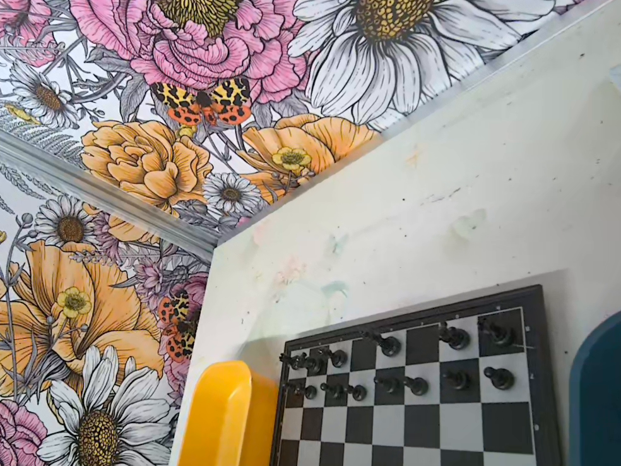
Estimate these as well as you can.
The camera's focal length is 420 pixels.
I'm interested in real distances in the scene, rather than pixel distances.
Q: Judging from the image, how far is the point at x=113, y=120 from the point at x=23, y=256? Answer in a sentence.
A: The distance from the point at x=113, y=120 to the point at x=23, y=256 is 303 millimeters.
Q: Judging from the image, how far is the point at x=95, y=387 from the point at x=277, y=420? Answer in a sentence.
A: The distance from the point at x=95, y=387 to the point at x=277, y=420 is 435 millimeters.
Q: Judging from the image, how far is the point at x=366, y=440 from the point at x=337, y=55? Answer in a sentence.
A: The distance from the point at x=366, y=440 to the point at x=337, y=55 is 435 millimeters.
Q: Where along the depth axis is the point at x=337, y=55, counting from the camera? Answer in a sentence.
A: In camera coordinates, the point at x=337, y=55 has a depth of 585 millimeters.
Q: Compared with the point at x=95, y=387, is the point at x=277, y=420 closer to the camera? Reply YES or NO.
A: YES.
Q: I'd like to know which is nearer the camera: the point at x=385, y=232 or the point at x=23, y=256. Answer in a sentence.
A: Comparing the point at x=385, y=232 with the point at x=23, y=256, the nearer to the camera is the point at x=385, y=232.
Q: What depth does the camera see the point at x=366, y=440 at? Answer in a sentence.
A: Relative to the camera, the point at x=366, y=440 sits at a depth of 428 millimeters.
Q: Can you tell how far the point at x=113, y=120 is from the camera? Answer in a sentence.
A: The distance from the camera to the point at x=113, y=120 is 709 millimeters.
